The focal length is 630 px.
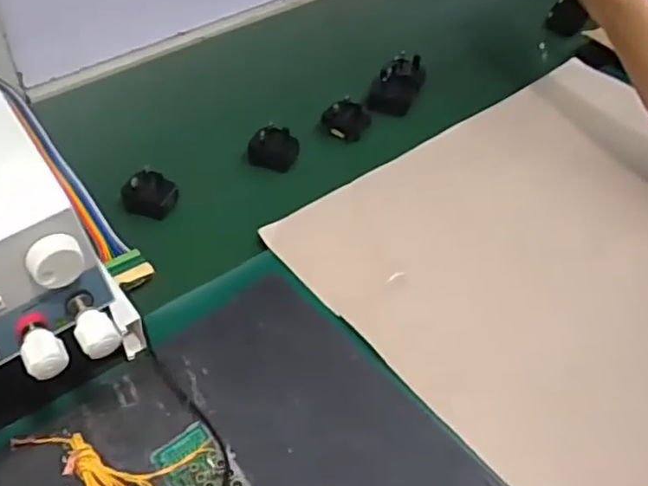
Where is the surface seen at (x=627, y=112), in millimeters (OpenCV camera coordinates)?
(317, -138, 693)

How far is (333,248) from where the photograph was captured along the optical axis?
62.1 cm

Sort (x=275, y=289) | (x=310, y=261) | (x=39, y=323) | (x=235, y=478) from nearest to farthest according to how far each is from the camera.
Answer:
(x=39, y=323) < (x=235, y=478) < (x=275, y=289) < (x=310, y=261)

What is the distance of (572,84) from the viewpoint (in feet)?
2.548

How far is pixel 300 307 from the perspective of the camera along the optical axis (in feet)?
1.744

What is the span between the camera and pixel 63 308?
366mm

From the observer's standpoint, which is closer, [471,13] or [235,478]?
[235,478]

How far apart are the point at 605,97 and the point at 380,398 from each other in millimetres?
454

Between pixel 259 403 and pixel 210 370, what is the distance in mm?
50

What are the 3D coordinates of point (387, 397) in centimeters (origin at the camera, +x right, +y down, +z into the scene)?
(4.7, 11.6, 48.8)

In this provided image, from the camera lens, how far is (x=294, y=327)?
1.687 ft

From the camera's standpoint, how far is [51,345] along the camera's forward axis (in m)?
0.338

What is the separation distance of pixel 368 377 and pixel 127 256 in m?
0.248

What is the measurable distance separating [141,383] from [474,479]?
25.2cm

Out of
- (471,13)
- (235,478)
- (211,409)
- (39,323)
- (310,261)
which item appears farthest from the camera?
(471,13)

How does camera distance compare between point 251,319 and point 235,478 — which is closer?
point 235,478

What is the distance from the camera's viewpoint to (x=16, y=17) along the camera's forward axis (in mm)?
726

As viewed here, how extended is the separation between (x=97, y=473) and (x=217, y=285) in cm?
18.3

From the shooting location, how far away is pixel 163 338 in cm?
51.0

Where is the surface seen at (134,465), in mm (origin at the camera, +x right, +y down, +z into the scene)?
(-134, 157, 439)

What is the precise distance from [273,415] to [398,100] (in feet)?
1.419

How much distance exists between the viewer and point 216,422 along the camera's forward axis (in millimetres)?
467

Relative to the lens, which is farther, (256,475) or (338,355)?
(338,355)
